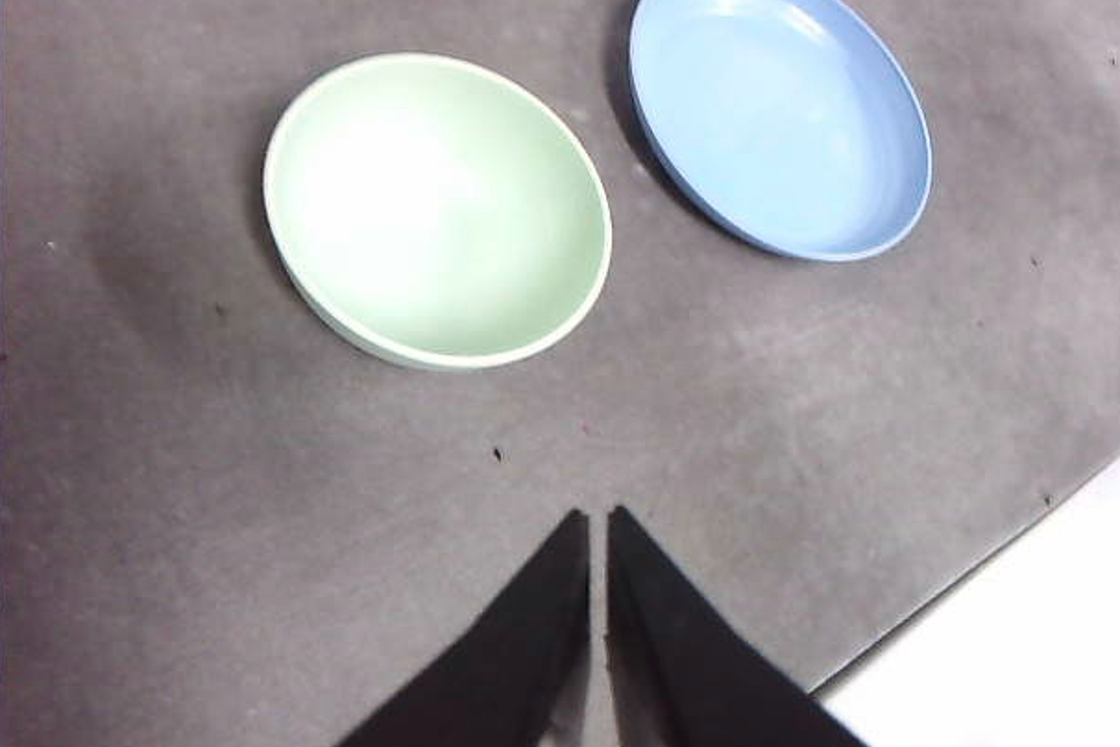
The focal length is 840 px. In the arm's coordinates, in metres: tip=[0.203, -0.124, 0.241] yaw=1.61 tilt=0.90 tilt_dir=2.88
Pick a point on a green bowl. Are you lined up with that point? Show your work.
Green bowl: at (440, 208)
Where the gripper would land if it went straight down: (388, 681)
Offset right in the image: about -0.003 m
Offset up in the image: about 0.194 m
Image right, in the arm's axes = (cos(yaw), sin(yaw)) = (cos(1.61), sin(1.61)) = (-0.039, 0.999)
Image up, in the arm's axes = (-sin(yaw), cos(yaw)) = (-0.999, -0.039)
Move = offset right * image right + offset up * image up = -0.003 * (-0.039, 0.999) + 0.194 * (-0.999, -0.039) = (-0.194, -0.011) m
Goal = tip + move = (0.203, -0.124) + (-0.194, -0.011) = (0.009, -0.135) m
Distance to move = sqrt((-0.194)^2 + (-0.011)^2) = 0.194 m
Lined up (within 0.02 m)? 0.194 >= 0.02, so no
